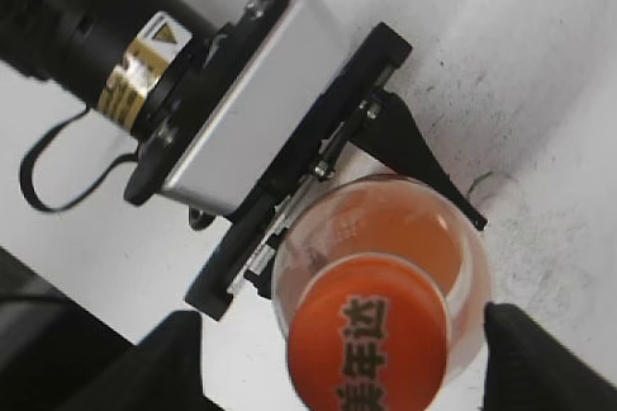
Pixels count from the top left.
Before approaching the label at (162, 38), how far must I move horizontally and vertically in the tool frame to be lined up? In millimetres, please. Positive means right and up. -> [-63, 42]
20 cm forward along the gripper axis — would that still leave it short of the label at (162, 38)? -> No
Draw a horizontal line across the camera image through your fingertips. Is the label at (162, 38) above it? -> Yes
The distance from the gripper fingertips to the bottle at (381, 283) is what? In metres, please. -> 0.022
